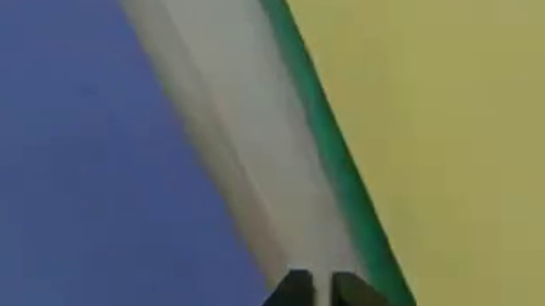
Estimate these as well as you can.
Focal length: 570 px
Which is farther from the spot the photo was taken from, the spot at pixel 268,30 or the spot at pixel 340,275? The spot at pixel 268,30.
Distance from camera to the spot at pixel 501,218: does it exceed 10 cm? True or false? True.
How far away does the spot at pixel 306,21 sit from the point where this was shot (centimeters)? ~15.7 cm.
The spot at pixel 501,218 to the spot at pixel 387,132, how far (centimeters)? ~4.1 cm.
